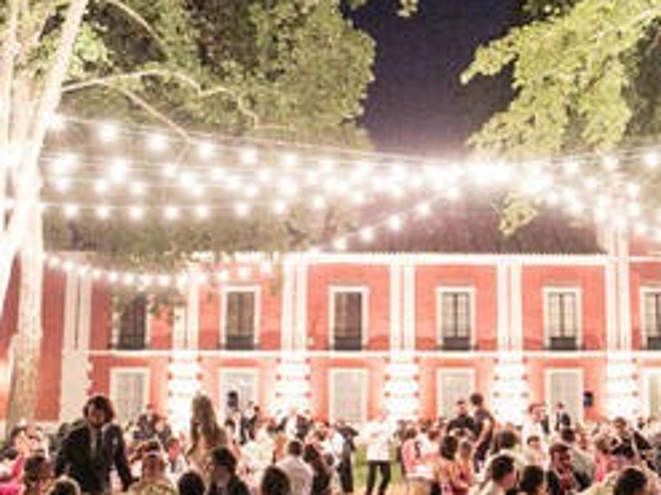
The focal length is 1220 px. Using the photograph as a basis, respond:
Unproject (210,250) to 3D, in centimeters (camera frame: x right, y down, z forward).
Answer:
(-206, 3, 2116)

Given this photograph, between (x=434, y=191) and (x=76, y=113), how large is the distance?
13.1 metres

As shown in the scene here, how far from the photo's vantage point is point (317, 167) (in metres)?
18.7

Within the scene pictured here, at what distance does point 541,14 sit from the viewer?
64.8 feet

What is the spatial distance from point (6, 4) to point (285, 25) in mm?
4977

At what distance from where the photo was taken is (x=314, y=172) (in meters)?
18.6

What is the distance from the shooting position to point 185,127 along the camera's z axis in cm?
2034

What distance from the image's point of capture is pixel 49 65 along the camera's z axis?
1587 centimetres

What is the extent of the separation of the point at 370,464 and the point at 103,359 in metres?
17.0

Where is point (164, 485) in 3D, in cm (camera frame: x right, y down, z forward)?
(-102, 147, 769)

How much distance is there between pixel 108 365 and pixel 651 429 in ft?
63.6

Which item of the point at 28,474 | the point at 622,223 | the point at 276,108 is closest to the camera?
the point at 28,474

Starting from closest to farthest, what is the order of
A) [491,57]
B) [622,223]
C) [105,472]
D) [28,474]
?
[28,474], [105,472], [491,57], [622,223]

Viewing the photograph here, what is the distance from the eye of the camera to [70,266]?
26.8 metres

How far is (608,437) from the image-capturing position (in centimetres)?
1415

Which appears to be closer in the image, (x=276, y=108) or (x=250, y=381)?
(x=276, y=108)

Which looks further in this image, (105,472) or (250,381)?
(250,381)

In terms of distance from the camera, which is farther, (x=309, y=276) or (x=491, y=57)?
(x=309, y=276)

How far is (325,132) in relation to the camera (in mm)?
19020

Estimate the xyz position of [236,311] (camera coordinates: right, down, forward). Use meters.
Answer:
(-2.47, 1.69, 32.71)

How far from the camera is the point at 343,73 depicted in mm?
18744

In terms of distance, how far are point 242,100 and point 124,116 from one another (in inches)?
95.2

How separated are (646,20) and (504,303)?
18.2 metres
